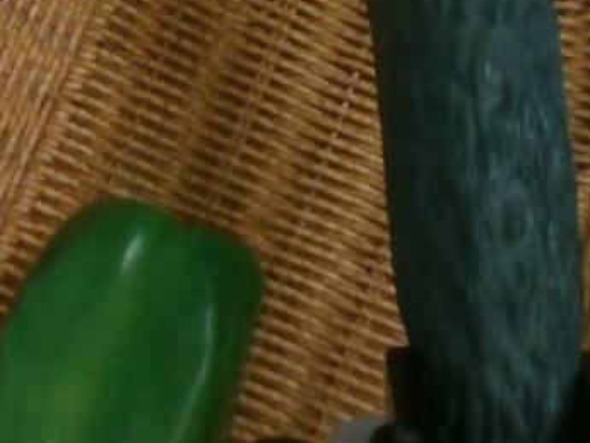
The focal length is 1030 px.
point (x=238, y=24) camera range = 34.4 cm
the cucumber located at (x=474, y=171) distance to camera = 15.1 cm
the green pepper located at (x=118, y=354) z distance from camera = 27.5 cm
